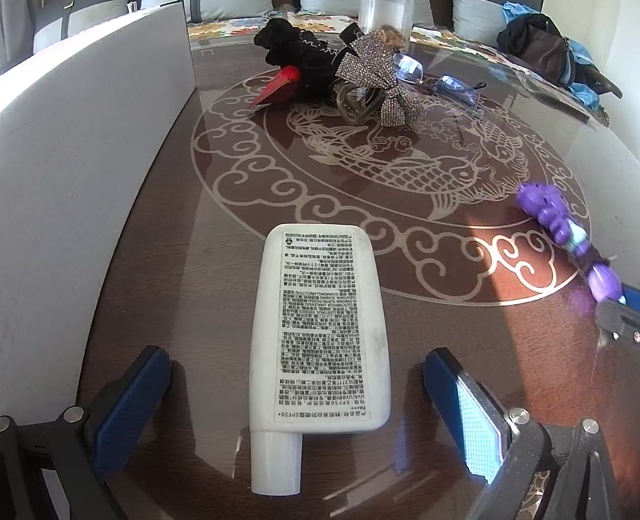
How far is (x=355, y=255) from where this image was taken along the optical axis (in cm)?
12.1

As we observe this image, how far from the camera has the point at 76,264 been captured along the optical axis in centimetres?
9.7

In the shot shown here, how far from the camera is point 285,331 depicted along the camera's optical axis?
0.101 metres

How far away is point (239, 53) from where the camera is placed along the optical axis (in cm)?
33.0

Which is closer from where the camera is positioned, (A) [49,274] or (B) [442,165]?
(A) [49,274]

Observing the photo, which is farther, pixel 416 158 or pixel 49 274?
pixel 416 158

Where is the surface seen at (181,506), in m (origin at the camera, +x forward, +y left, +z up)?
(0.074, 0.048, -0.090)

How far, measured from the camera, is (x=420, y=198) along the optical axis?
6.73 inches

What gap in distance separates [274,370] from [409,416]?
0.056m

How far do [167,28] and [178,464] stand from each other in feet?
0.899

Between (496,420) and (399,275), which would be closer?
(496,420)

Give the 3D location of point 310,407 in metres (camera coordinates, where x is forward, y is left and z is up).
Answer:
(0.086, 0.002, -0.046)

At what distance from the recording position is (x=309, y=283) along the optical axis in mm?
112

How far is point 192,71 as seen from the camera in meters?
0.237

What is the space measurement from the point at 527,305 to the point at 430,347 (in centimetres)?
6.7

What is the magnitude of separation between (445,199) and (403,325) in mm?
91

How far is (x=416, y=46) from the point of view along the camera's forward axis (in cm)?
42.1
